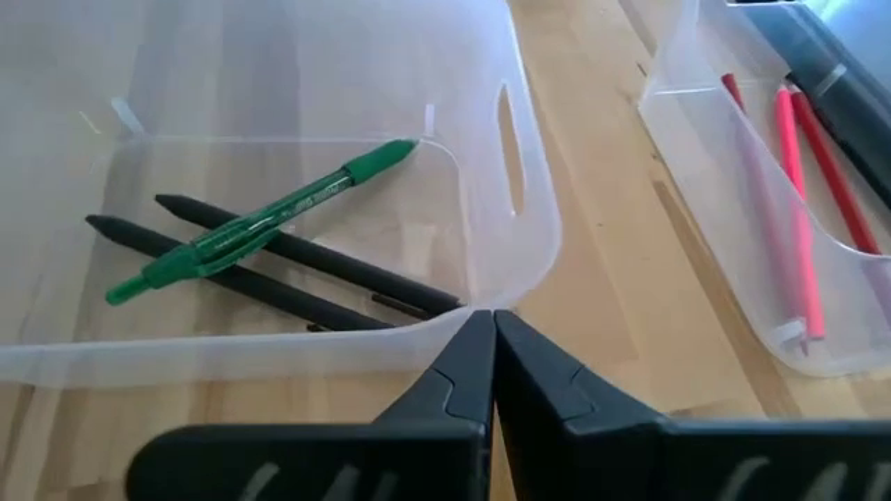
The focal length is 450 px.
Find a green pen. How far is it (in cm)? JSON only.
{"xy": [265, 220], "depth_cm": 18.5}
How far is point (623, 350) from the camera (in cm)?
19.0
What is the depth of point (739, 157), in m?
0.253
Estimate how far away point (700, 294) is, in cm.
20.7
